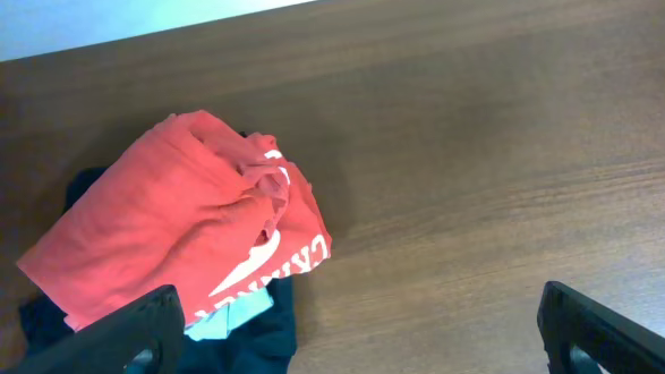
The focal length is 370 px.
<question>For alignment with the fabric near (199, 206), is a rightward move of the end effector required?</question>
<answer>No</answer>
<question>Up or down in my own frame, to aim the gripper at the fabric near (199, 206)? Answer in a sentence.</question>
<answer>Move the gripper down.</answer>
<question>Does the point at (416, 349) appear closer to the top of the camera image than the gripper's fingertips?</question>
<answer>No.</answer>
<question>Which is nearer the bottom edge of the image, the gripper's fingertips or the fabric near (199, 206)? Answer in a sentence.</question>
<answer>The gripper's fingertips are nearer the bottom of the image than the fabric near (199, 206).</answer>
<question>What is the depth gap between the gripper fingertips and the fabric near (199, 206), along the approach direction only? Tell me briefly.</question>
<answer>Around 24.6 cm to go.</answer>
